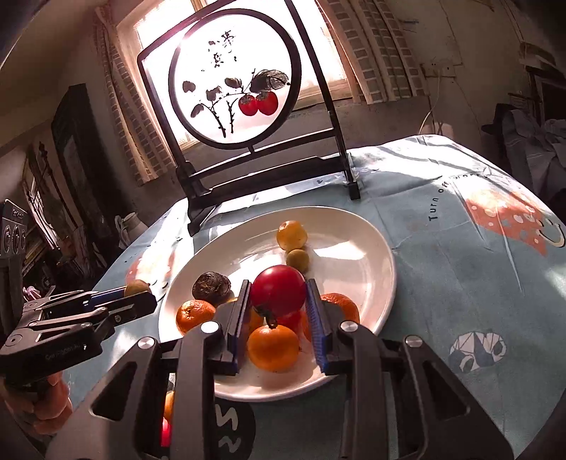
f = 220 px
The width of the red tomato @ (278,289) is 2.8 cm.
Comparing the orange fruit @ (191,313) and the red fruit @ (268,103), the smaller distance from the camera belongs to the orange fruit.
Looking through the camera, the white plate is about 22.4 cm away.
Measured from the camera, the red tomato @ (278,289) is 10.6 cm away.
